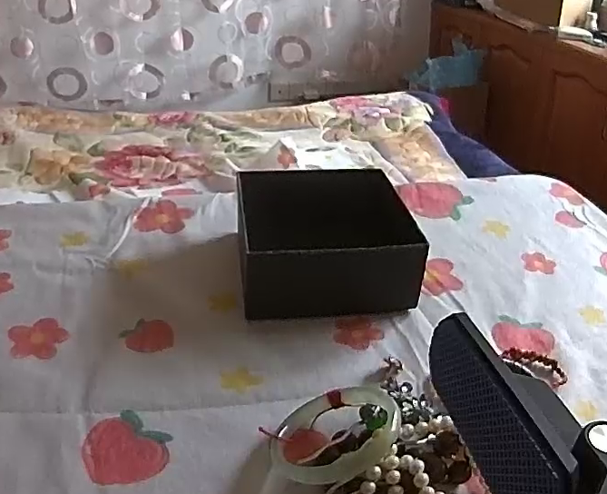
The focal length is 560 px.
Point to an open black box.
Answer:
[328,243]

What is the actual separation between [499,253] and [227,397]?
28.0 centimetres

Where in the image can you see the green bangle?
[339,442]

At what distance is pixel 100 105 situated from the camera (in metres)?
2.07

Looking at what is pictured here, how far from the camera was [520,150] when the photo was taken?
75.36 inches

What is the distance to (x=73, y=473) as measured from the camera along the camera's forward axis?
265 mm

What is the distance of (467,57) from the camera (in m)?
1.97

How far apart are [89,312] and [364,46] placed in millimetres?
2129

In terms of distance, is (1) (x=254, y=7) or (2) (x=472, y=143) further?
(1) (x=254, y=7)

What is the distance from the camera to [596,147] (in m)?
1.55

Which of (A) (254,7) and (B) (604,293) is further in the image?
(A) (254,7)

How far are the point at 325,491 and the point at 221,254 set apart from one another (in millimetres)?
237

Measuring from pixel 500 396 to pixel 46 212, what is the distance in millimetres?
496

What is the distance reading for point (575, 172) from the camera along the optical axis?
1.66 metres

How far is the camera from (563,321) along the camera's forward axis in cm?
40.1

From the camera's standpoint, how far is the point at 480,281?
44.7cm

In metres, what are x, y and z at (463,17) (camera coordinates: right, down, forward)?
(0.684, -0.902, 2.088)

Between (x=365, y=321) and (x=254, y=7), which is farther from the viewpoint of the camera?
(x=254, y=7)

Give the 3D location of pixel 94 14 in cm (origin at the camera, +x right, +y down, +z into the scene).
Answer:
(-77.9, -87.7, 187.6)
